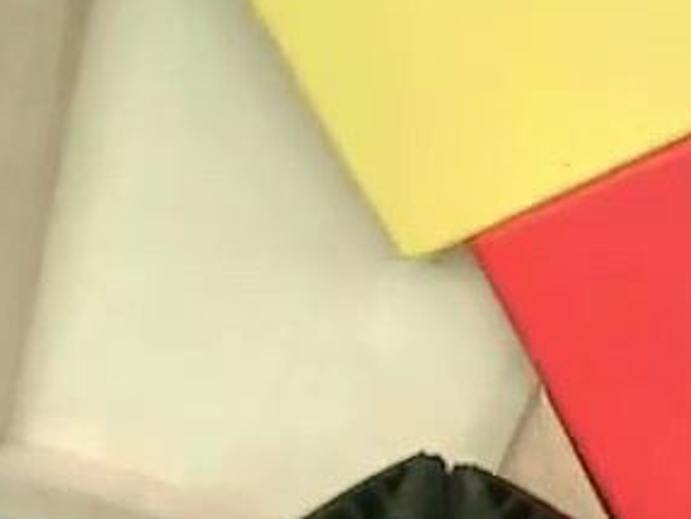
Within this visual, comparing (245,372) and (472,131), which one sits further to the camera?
(245,372)

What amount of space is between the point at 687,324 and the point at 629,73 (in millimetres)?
33

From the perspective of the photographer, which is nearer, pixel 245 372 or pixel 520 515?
pixel 520 515

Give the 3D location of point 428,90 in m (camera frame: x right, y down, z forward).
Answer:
(0.010, -0.020, 0.126)

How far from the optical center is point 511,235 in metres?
0.13

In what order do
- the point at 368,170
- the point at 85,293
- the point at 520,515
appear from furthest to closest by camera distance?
the point at 85,293
the point at 368,170
the point at 520,515

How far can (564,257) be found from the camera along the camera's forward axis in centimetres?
13.1

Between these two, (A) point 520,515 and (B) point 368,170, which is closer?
(A) point 520,515

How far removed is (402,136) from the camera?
0.13 meters

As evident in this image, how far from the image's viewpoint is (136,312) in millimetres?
152

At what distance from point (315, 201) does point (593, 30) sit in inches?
1.67

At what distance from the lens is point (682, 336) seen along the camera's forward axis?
13.2 cm

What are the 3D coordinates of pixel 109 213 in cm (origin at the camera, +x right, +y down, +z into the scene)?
(-3.0, -0.6, 14.8)

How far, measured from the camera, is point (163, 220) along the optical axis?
147mm

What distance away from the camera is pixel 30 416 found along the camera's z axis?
6.31 inches

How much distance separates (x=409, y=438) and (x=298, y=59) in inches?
2.18

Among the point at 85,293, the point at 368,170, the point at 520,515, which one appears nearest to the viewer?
the point at 520,515

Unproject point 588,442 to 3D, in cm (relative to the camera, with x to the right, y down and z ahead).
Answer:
(3.1, 2.4, 13.8)

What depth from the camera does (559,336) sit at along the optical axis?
134 mm

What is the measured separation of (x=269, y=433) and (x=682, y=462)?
0.187 ft

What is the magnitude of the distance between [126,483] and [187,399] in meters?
0.01

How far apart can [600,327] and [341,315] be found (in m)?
0.04

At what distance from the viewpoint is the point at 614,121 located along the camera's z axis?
12.4 cm
